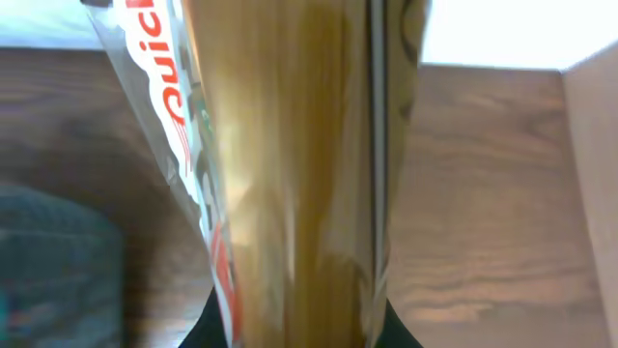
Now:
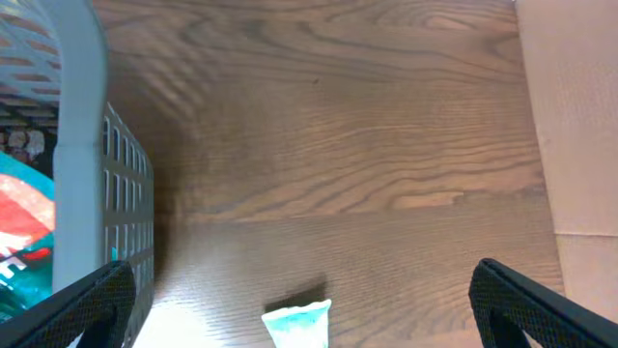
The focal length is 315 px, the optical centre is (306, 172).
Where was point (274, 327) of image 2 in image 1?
out of view
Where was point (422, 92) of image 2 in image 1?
[445, 182]
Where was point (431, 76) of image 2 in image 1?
[456, 163]
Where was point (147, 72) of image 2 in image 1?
[139, 158]
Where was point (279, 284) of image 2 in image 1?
out of view
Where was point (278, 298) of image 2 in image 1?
out of view
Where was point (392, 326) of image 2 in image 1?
out of view
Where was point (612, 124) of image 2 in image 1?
out of view
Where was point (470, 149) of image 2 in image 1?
[502, 251]
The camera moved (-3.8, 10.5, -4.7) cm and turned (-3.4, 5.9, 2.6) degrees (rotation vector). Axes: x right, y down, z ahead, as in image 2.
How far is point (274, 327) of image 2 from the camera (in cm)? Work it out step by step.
Same point in image 1: out of view, so can't triangulate
Depth by eye ≈ 37.9 cm
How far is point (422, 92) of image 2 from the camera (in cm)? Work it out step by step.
Same point in image 1: (445, 182)
Lens distortion: small
Without the rotation = (445, 182) rotated by (3.4, -5.9, -2.6) degrees = (408, 158)
Disparity in y = 158 - 92 = 66 px
Pixels from centre = 158 - 172 = -14 px
Depth = (focal length * move down - pixels from centre * move ahead) / disparity = (315 * 10.5 - (-14) * (-4.7)) / 66 = (3307.5 - 65.8) / 66 = 3241.7 / 66 = 49.1 cm
